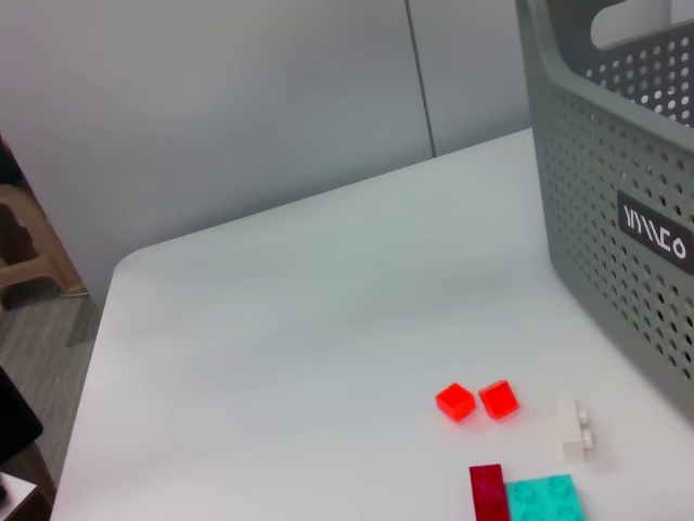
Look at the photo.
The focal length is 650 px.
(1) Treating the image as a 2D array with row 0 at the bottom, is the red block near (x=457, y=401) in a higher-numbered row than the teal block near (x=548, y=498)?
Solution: Yes.
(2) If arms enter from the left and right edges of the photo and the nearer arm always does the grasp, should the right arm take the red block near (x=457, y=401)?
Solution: Yes.
